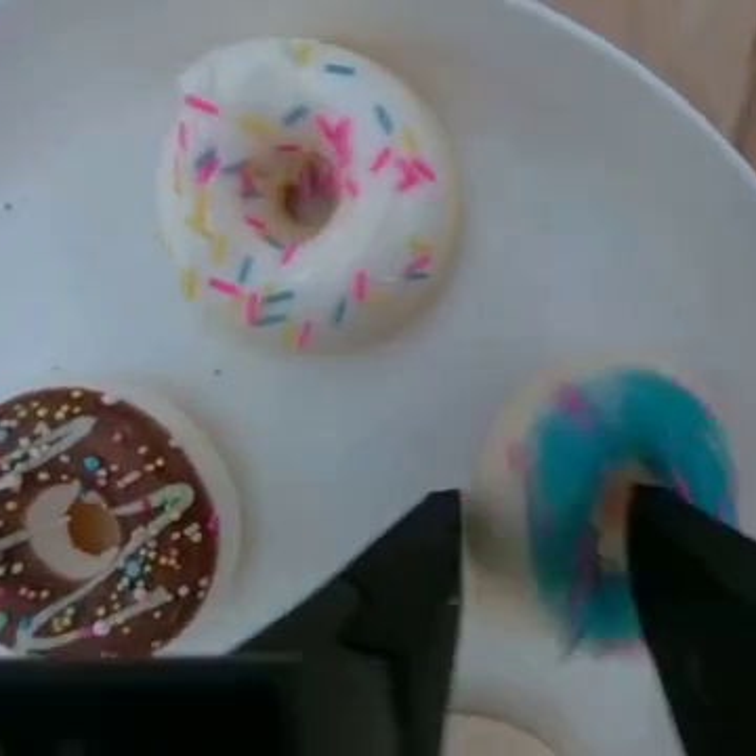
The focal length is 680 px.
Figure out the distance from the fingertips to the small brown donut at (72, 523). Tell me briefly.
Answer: roughly 7.7cm
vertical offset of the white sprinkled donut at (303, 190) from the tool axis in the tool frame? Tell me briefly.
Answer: Target offset 4.7cm up.
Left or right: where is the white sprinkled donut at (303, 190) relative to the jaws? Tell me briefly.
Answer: Left, no doubt.
